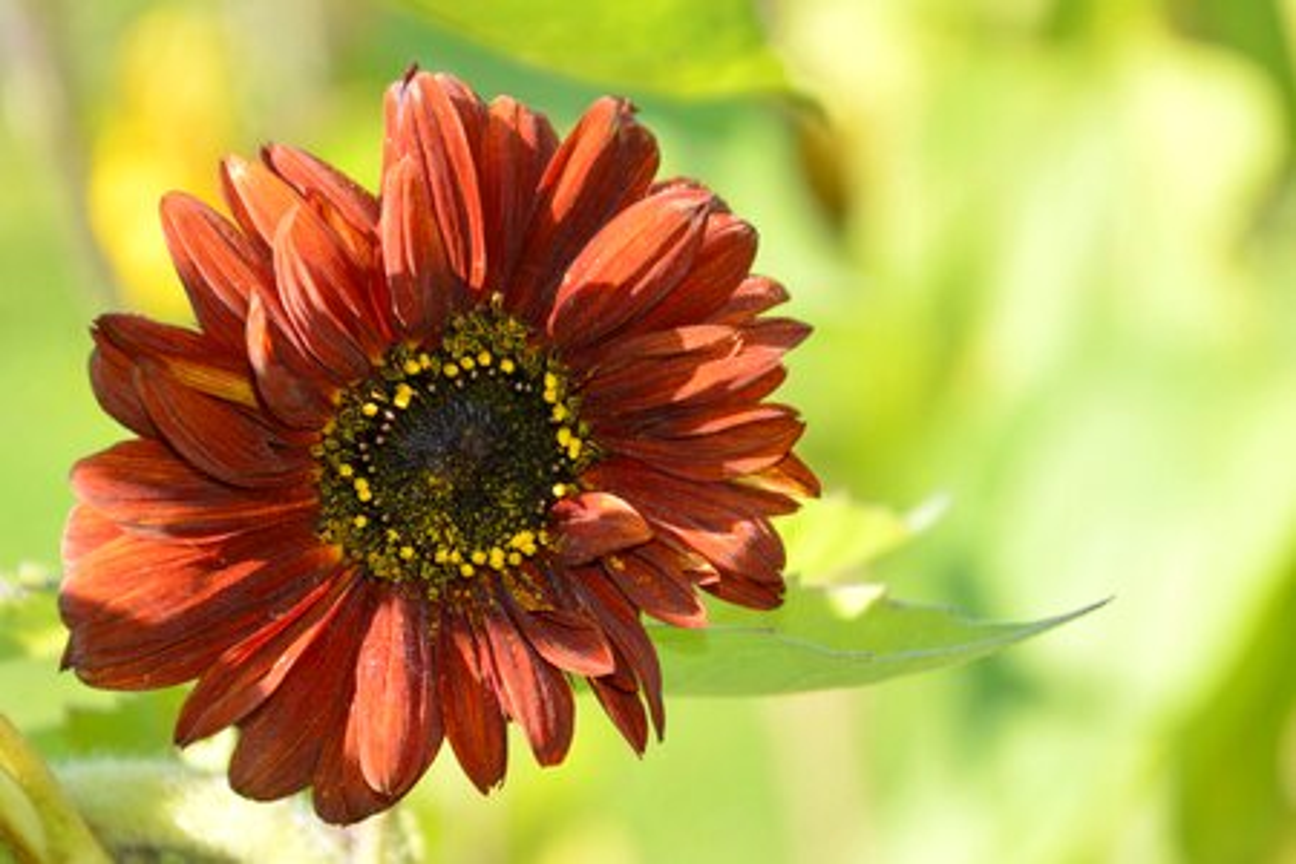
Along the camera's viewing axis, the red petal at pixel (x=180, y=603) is 569 mm out.
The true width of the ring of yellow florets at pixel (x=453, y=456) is 45 mm.
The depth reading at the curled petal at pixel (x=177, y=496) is 569 mm.
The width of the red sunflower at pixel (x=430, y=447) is 122 mm.
